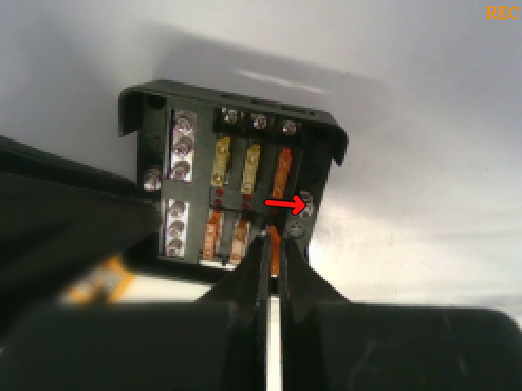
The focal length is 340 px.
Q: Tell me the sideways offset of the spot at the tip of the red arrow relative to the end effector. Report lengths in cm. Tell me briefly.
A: 1.5 cm to the right, more or less.
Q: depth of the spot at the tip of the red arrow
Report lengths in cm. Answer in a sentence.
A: The depth is 15.5 cm.
